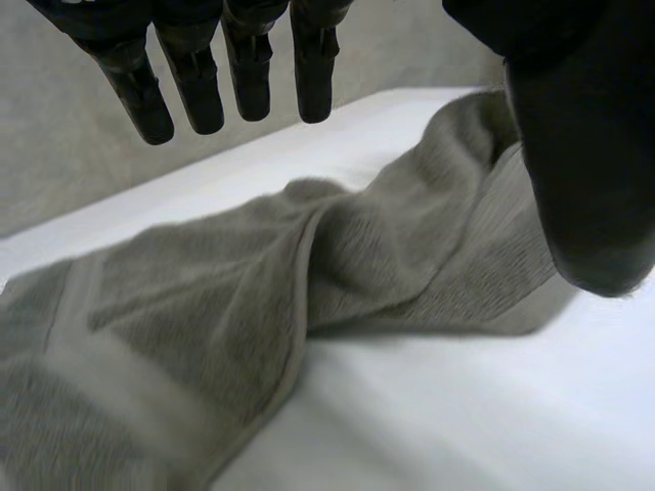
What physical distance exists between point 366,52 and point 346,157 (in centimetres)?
44.4

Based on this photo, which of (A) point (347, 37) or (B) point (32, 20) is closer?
(B) point (32, 20)

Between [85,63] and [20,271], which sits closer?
[20,271]

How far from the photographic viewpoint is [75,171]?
63.3cm

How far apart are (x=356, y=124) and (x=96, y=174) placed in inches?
18.03

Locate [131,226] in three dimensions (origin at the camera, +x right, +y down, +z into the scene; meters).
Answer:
(-0.265, -0.030, 0.538)

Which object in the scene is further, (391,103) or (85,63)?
(391,103)

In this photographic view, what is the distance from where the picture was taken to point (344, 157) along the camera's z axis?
611 mm

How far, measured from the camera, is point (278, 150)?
0.71 meters

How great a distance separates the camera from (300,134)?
77.0 cm

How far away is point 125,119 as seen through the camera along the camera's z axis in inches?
25.84

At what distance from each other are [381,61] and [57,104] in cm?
67.9

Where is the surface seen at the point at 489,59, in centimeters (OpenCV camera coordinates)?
(48.8, -57.4, 120.7)

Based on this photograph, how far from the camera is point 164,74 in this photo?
67.1 centimetres

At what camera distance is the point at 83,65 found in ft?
1.97

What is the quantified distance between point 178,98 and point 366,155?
1.164ft

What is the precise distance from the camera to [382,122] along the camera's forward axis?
729 millimetres
